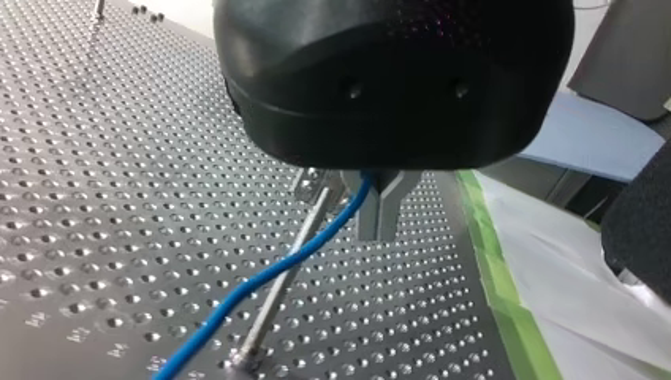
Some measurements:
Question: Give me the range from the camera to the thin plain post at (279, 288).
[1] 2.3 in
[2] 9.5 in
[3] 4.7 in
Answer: [2]

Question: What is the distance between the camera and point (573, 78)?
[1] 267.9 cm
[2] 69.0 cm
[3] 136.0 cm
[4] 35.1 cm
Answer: [3]

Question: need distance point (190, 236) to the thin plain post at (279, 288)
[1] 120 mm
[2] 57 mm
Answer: [1]

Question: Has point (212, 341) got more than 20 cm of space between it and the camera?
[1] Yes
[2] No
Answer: [1]

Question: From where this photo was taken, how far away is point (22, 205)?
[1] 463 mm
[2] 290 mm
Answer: [2]

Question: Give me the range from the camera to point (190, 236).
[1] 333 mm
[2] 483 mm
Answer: [1]

